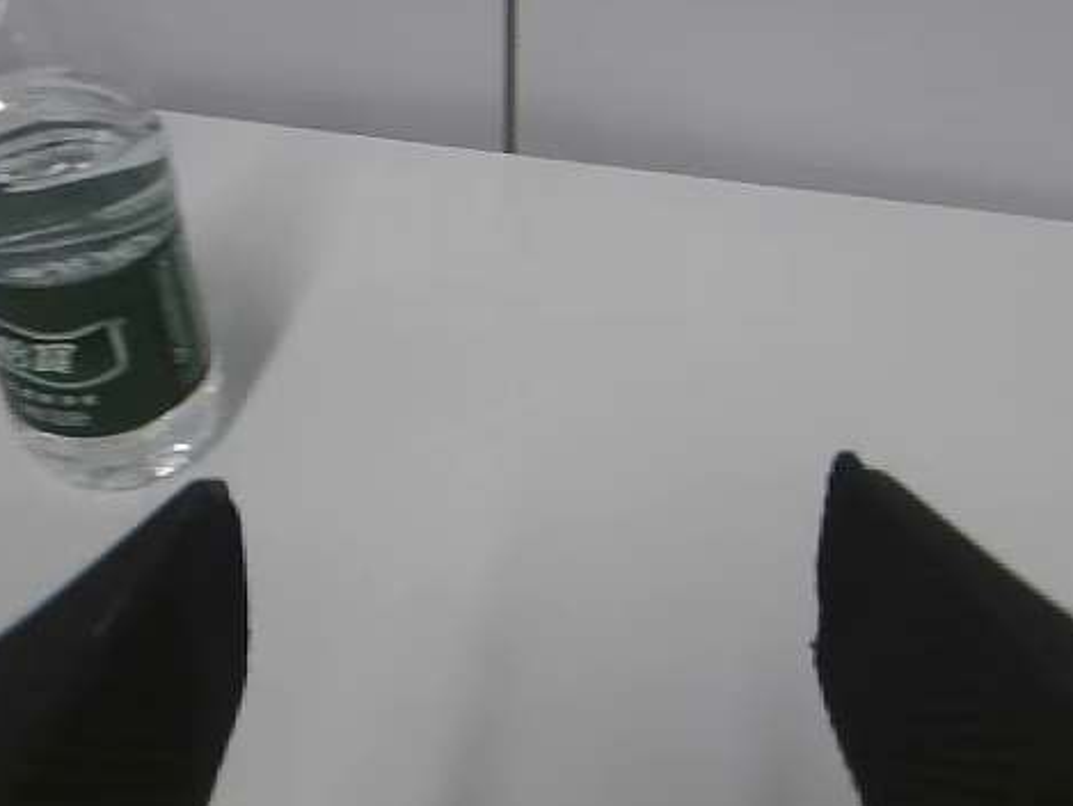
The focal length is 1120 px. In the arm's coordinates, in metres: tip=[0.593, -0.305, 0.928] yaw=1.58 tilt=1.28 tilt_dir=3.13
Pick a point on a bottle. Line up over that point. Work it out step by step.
Bottle: at (44, 172)
Spot straight below the gripper: below the image
Offset right in the image ~ -0.110 m
Offset up in the image ~ 0.150 m
Image right, in the arm's axes = (cos(yaw), sin(yaw)) = (cos(1.58), sin(1.58)) = (-0.009, 1.000)
Image up, in the arm's axes = (-sin(yaw), cos(yaw)) = (-1.000, -0.009)
Move = offset right * image right + offset up * image up = -0.110 * (-0.009, 1.000) + 0.150 * (-1.000, -0.009) = (-0.149, -0.111) m
New position = tip + move = (0.593, -0.305) + (-0.149, -0.111) = (0.444, -0.416) m
Distance to move = sqrt((-0.149)**2 + (-0.111)**2) = 0.186 m
Lined up to begin with (within 0.02 m)? 0.186 >= 0.02, so no
